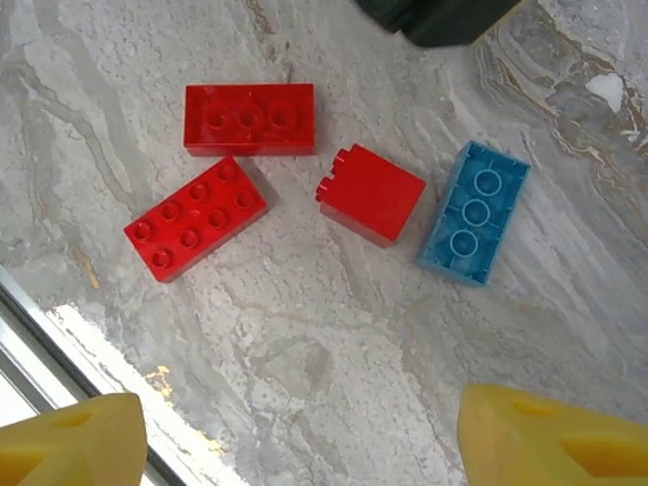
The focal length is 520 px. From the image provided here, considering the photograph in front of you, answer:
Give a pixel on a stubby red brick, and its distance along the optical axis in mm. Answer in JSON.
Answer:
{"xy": [372, 194], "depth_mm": 238}

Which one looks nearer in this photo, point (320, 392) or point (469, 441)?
point (469, 441)

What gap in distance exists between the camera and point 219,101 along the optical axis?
25.1 cm

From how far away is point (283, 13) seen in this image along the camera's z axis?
280 millimetres

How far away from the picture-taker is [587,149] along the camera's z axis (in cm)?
27.7

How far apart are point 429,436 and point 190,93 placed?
0.203 meters

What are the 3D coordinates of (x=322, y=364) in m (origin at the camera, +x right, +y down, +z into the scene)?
(-0.001, 0.060, 0.259)

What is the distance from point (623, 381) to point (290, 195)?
188mm

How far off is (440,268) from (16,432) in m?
0.199

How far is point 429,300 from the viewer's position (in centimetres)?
26.4

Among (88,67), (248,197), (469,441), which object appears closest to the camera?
(469,441)

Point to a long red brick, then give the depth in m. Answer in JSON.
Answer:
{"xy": [197, 218], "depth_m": 0.246}

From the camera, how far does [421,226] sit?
26.9 centimetres

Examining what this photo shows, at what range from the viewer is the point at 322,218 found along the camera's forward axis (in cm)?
26.8

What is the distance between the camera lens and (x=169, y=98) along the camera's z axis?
10.72 inches

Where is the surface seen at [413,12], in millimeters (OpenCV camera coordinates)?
(25, -64, 143)

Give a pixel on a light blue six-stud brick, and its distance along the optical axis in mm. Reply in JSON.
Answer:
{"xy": [476, 213], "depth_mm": 252}

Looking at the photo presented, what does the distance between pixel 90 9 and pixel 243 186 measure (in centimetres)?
14.1

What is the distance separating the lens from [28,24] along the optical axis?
0.275 m

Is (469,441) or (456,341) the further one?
(456,341)
